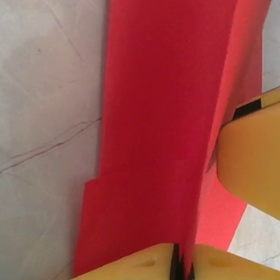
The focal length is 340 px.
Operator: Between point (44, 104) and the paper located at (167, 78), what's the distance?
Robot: about 3.6 cm
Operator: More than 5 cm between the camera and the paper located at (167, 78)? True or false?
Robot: true
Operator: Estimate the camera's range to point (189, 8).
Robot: about 9.9 cm
